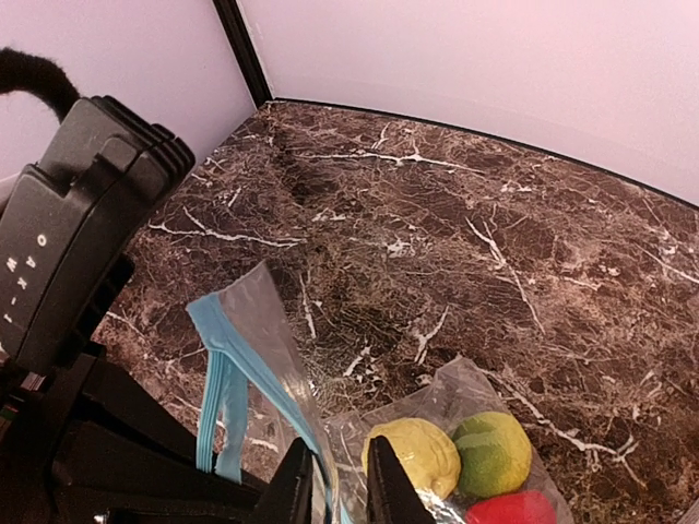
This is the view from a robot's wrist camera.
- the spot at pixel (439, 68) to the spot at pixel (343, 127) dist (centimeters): 18.5
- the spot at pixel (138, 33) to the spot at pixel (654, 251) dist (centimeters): 80.9
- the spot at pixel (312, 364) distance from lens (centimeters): 37.4
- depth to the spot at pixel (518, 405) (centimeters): 30.6
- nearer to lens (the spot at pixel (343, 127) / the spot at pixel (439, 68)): spot at pixel (439, 68)
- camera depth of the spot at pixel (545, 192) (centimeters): 43.6
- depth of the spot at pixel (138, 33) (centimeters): 46.4
